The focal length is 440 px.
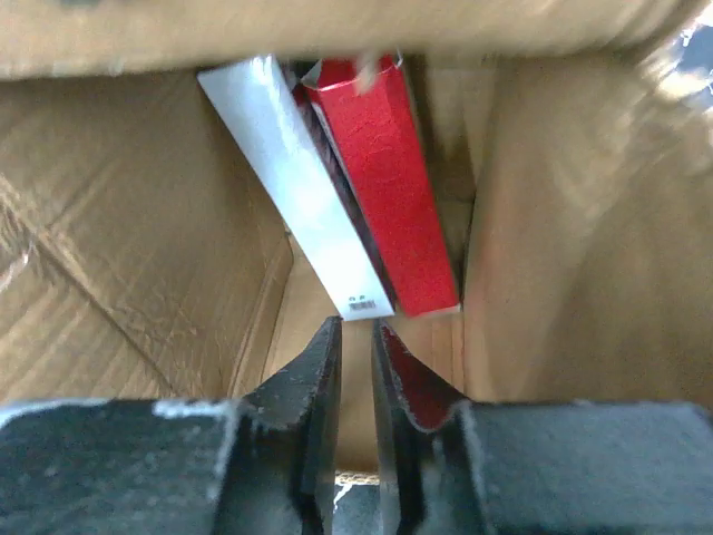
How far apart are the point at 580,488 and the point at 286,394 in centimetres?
6.2

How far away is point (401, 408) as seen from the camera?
2.97 inches

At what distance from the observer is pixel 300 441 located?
0.181ft

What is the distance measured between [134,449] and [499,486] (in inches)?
1.05

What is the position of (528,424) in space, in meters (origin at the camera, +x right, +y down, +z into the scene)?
(0.013, 0.012, 0.033)

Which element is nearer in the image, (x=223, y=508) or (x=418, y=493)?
(x=223, y=508)

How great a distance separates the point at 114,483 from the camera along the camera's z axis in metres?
0.031

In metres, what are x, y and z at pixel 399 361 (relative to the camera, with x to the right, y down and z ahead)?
(0.009, 0.021, 0.104)

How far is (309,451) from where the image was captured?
0.063 m

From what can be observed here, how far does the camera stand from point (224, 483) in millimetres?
35

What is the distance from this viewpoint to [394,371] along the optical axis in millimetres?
97

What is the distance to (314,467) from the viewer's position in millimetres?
68

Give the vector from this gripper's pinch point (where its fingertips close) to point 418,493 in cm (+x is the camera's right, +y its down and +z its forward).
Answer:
(0.9, 0.9, -9.3)

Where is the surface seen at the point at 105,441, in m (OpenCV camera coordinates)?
(-0.019, 0.013, 0.033)

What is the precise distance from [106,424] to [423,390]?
6.3 centimetres

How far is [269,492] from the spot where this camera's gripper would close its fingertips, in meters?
0.099

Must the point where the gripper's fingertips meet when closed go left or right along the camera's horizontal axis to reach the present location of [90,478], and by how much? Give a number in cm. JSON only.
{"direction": "left", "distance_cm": 1.8}

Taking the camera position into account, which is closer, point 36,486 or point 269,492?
point 36,486

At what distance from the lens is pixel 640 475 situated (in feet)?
0.101

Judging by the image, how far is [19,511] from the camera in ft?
0.097

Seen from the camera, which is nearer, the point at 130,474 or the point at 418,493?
the point at 130,474
